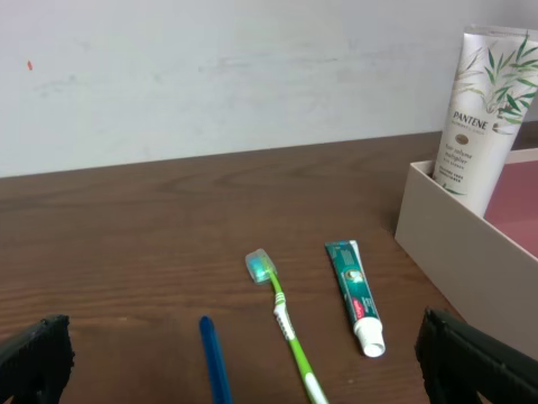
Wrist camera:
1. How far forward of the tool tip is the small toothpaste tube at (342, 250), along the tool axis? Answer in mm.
238 millimetres.
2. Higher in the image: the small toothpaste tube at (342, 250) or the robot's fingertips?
The small toothpaste tube at (342, 250).
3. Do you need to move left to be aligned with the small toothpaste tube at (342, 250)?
No.
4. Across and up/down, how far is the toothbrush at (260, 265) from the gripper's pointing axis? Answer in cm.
Right: 2.3 centimetres, down: 14.3 centimetres.
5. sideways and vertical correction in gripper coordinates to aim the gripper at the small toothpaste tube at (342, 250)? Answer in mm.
Right: 106 millimetres, down: 133 millimetres.
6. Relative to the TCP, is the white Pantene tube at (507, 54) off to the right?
Yes.
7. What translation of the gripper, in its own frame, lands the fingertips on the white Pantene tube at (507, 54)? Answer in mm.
Right: 194 millimetres, up: 54 millimetres, forward: 209 millimetres.
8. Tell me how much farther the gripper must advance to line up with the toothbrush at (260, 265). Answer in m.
0.228 metres.
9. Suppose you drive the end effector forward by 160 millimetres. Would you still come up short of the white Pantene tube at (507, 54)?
Yes.
